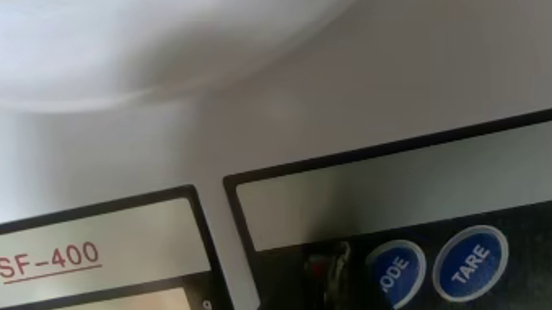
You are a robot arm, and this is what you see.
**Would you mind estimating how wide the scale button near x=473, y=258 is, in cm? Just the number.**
1.1

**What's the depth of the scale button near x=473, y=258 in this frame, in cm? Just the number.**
9.1

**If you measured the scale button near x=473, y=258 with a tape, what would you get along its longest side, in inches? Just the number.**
0.6

